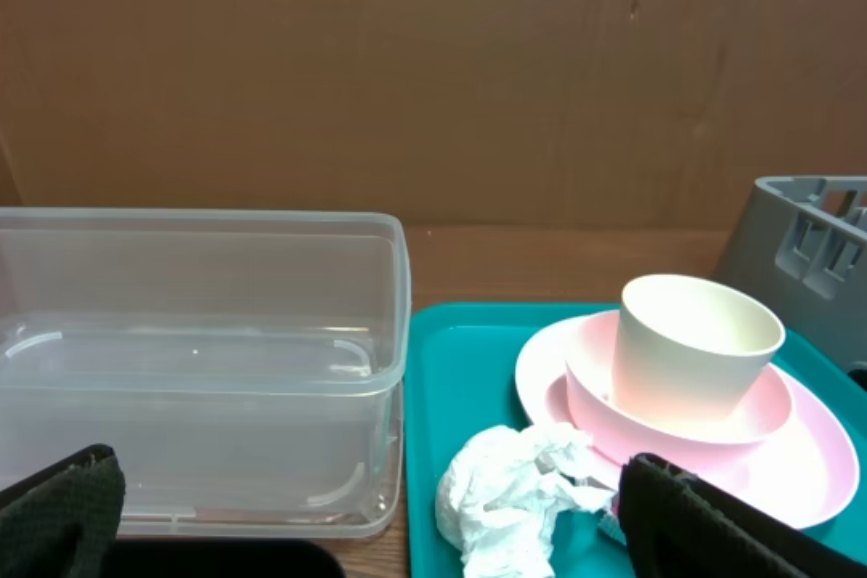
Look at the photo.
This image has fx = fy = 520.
Determine whether the pink plate seen at (795, 476) is positioned to the right of the gripper in the frame. Write 1 for yes and 0 for no. 1
The pale pink bowl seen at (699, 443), left or right of the fingertips, and how much (m)? Tell me briefly. Estimate: 0.156 metres to the right.
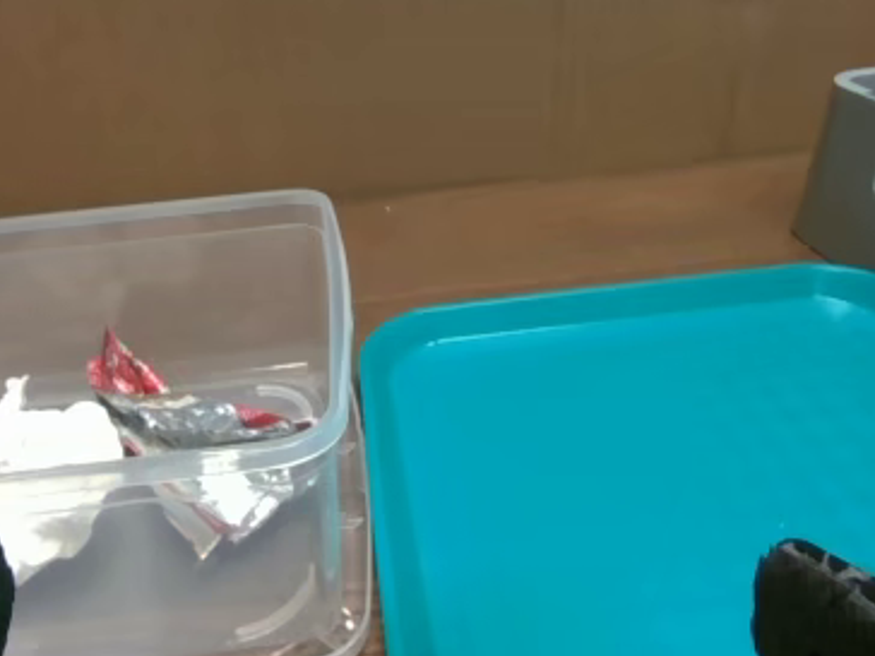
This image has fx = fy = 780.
Determine whether the teal plastic tray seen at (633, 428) is positioned to the right of the gripper in the frame. Write 1 for yes and 0 for no. 1
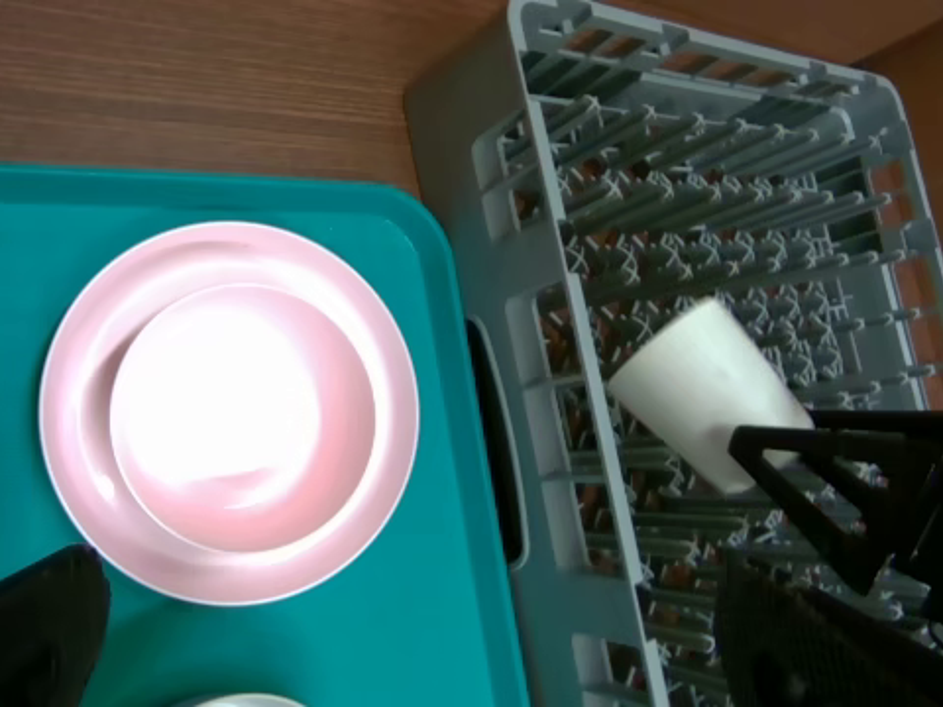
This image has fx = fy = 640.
Determine whether the pale pink plate seen at (266, 364) is positioned to the right of the gripper in the frame. Write 1 for yes and 0 for no. 0
